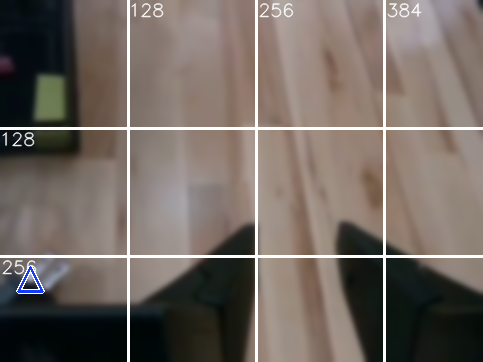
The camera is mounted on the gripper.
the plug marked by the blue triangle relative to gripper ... Left by 130 millimeters; down by 44 millimeters; forward by 37 millimeters
